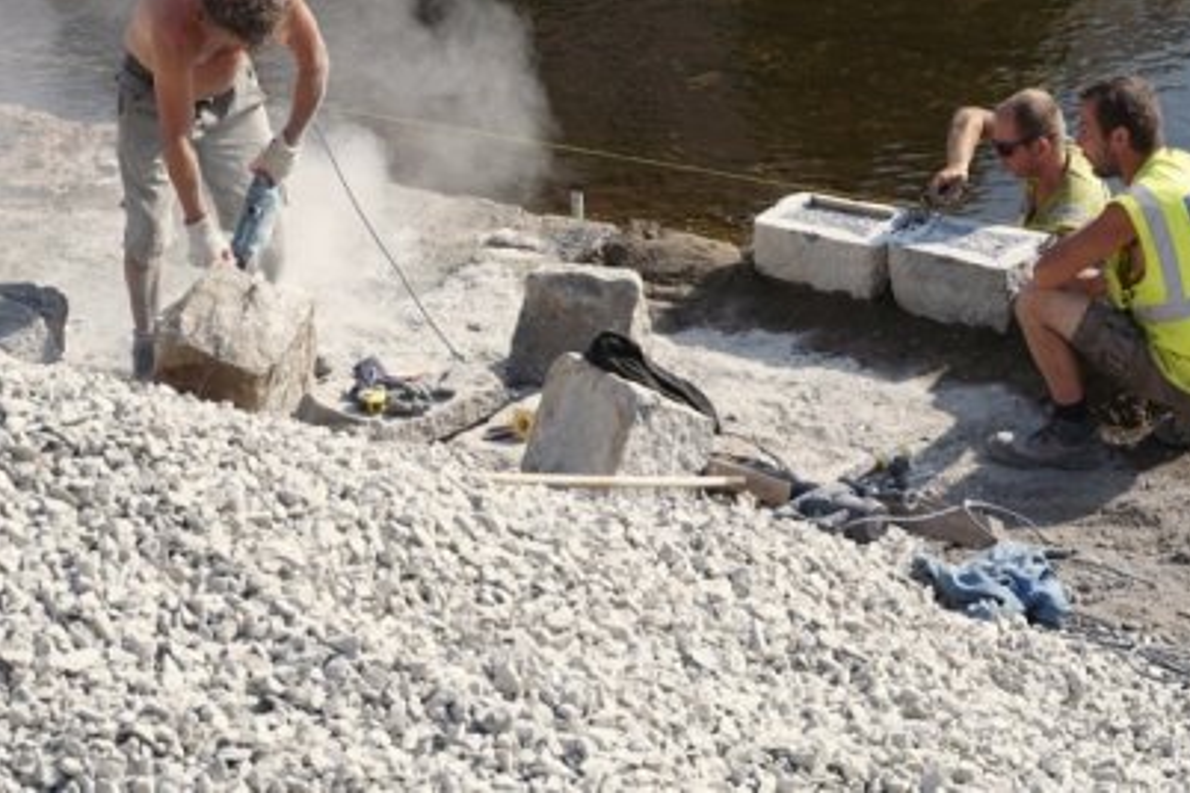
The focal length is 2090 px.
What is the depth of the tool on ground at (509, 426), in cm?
722.3
